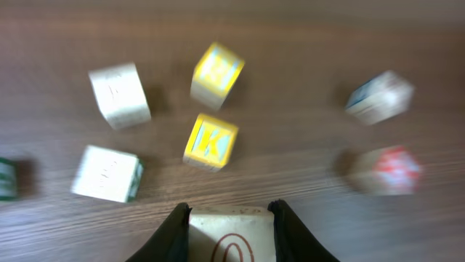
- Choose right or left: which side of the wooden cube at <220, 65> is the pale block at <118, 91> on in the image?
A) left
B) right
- A
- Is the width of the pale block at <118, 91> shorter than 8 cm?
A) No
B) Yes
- B
